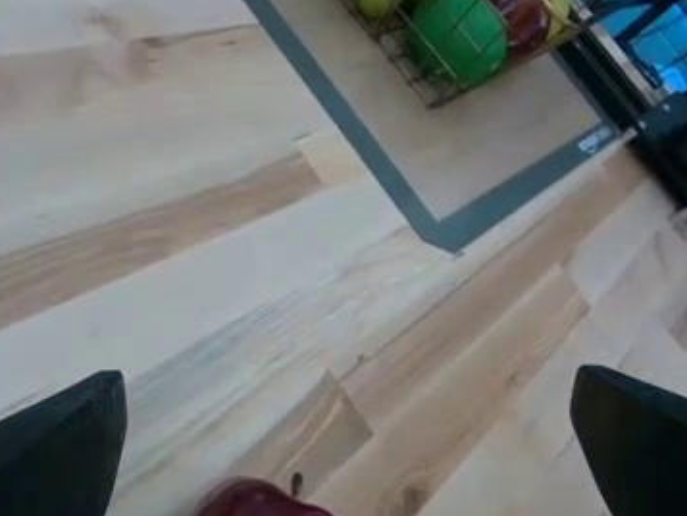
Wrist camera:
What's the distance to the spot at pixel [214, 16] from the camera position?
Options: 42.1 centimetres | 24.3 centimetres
42.1 centimetres
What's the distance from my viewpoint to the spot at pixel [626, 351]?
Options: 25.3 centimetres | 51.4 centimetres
51.4 centimetres
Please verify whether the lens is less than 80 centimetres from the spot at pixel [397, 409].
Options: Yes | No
Yes
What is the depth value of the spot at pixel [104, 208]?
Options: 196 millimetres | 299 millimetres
299 millimetres
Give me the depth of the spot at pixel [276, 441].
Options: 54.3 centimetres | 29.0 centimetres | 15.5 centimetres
29.0 centimetres
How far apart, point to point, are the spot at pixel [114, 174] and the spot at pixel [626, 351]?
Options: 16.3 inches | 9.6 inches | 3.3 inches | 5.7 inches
16.3 inches
